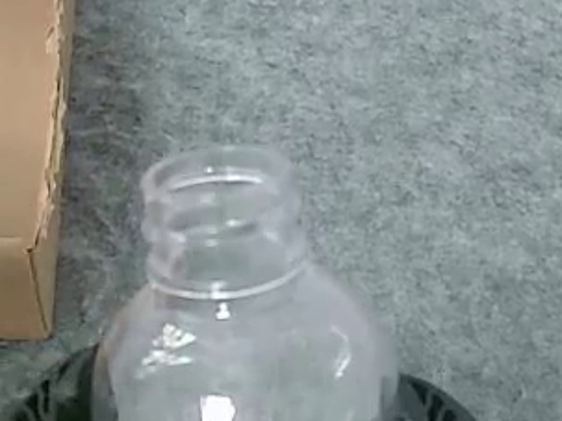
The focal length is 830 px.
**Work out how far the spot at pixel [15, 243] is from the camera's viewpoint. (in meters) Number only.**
0.198

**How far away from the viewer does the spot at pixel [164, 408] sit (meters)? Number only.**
0.115

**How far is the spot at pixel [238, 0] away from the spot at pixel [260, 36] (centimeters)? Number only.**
2.0

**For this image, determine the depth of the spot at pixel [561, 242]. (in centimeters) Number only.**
28.2

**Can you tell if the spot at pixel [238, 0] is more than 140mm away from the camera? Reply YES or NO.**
YES.

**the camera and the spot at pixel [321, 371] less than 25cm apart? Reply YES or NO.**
YES.

